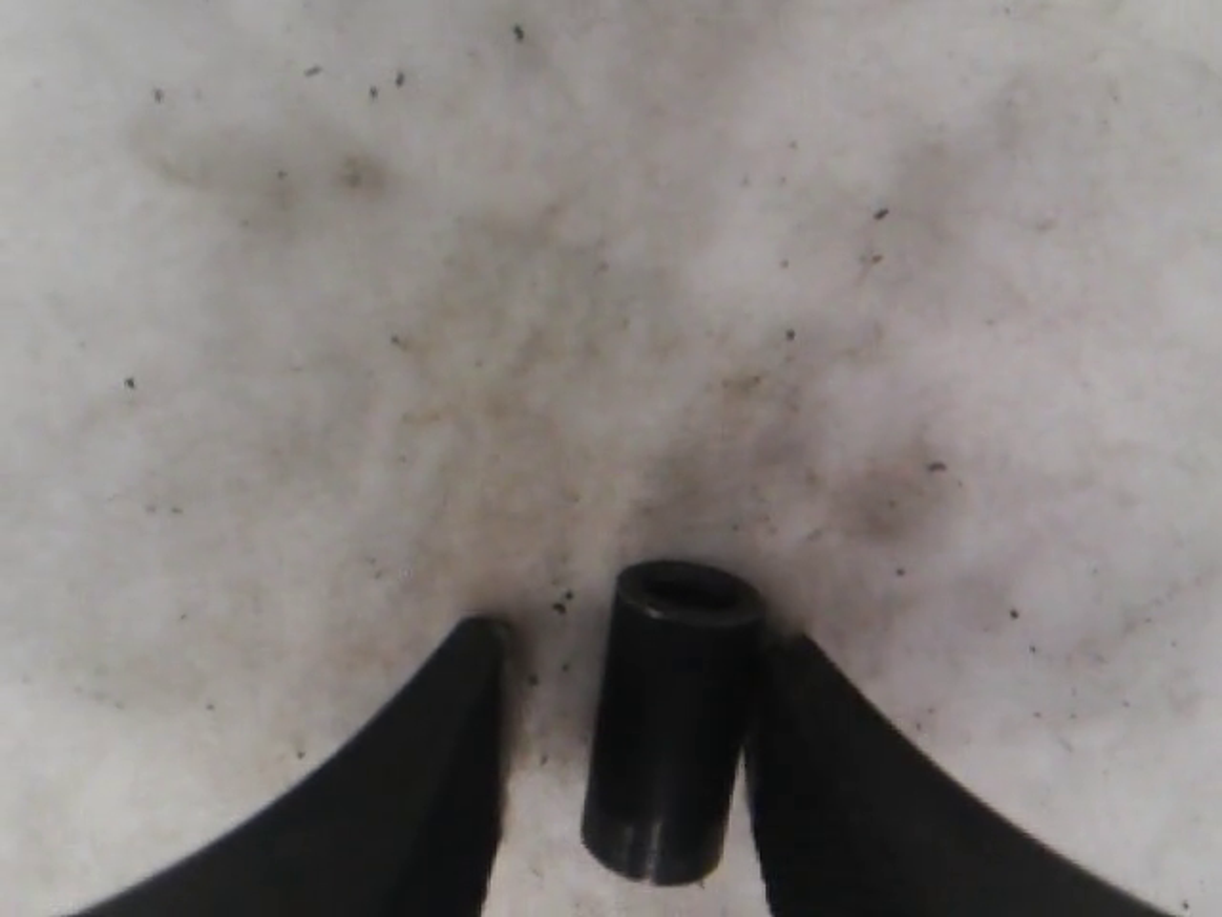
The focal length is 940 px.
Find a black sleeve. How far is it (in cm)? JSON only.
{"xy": [673, 746], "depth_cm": 10.7}
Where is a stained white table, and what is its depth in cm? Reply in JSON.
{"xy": [573, 287], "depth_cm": 10.9}
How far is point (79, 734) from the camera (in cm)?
12.0
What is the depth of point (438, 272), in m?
0.11
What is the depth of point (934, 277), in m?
0.11
